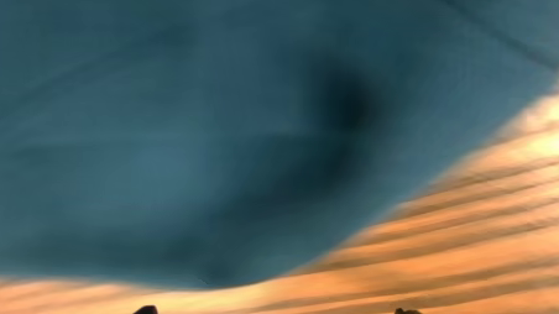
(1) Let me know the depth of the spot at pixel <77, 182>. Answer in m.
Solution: 0.124
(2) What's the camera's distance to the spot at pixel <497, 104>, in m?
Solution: 0.098
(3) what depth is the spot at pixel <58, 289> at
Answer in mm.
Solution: 148
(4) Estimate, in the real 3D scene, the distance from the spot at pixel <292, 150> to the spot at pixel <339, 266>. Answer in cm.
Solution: 4.3
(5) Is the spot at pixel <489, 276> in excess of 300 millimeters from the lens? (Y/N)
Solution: N
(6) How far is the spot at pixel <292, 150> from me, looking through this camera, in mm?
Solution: 110
